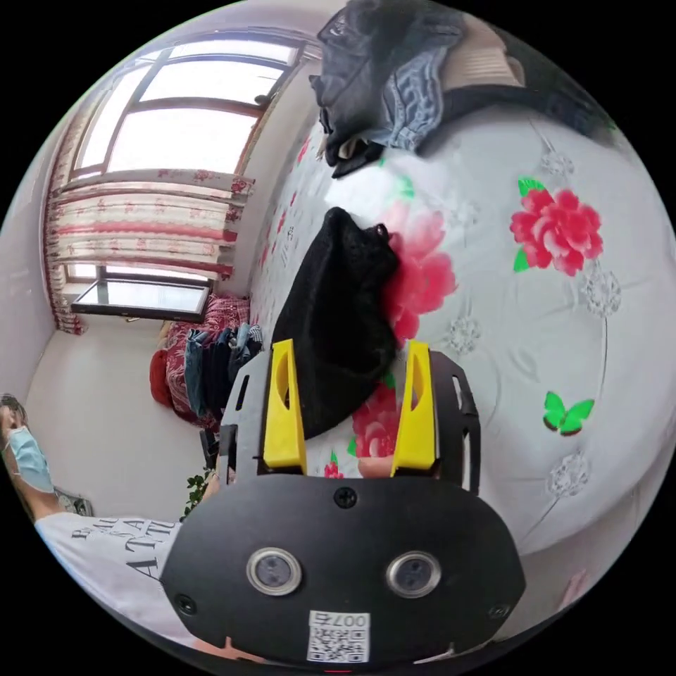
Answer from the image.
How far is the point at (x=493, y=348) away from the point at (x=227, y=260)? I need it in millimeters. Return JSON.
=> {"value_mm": 2036}
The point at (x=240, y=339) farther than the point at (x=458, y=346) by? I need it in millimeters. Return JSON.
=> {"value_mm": 676}
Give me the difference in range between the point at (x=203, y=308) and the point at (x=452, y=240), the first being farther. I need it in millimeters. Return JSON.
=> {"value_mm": 1423}
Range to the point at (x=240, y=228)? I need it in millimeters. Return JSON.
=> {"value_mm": 1449}
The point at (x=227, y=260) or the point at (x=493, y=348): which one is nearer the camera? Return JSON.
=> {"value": "point at (x=493, y=348)"}
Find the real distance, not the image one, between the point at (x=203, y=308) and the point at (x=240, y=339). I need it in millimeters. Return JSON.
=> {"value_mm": 1162}
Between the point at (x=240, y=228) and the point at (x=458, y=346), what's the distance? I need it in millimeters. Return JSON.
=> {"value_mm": 1936}
